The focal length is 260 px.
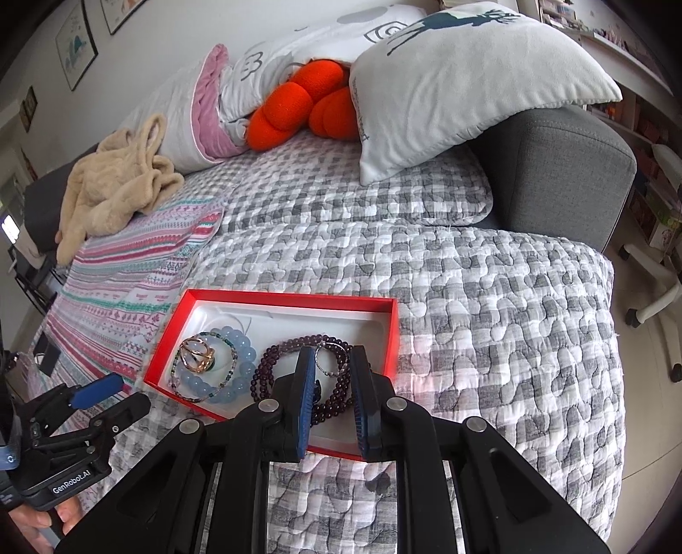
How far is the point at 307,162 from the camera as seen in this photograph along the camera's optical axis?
0.484m

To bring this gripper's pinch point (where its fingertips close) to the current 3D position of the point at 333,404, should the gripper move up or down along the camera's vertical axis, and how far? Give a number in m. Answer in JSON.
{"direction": "down", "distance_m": 0.029}

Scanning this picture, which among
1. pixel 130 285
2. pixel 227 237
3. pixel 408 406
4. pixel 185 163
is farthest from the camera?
pixel 185 163

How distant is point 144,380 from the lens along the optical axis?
15.9cm

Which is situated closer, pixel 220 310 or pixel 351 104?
pixel 220 310

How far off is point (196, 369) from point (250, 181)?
0.437 m

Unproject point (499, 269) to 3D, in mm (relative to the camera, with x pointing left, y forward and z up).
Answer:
(-155, 208, 18)

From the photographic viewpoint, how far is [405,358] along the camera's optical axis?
188 mm

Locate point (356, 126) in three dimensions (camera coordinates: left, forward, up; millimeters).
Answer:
(-46, 450, 322)

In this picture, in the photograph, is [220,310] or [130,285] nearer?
[220,310]

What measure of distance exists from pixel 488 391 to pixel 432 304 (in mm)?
87

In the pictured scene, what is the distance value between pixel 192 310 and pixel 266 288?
0.082m

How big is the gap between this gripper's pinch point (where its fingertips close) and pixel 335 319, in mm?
46

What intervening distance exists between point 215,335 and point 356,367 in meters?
0.133

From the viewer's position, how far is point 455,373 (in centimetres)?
16.9

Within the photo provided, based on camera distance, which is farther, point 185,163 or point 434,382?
point 185,163

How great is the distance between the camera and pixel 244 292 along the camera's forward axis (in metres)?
0.190

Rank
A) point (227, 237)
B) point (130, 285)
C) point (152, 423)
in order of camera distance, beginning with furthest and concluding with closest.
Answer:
point (130, 285)
point (227, 237)
point (152, 423)

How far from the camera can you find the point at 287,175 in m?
0.468

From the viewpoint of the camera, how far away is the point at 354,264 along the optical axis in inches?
10.25

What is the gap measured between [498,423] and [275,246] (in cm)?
28.6

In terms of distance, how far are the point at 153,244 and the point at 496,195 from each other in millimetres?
697

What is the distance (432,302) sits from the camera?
0.687ft

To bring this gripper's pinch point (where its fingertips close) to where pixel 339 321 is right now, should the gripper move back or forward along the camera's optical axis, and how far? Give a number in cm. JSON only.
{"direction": "forward", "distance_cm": 4.2}

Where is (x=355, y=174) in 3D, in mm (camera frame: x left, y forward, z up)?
(-36, 407, 190)

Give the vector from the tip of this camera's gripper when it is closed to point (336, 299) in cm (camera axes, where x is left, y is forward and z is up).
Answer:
(0.0, 3.6, 2.9)

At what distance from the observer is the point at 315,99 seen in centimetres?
52.0
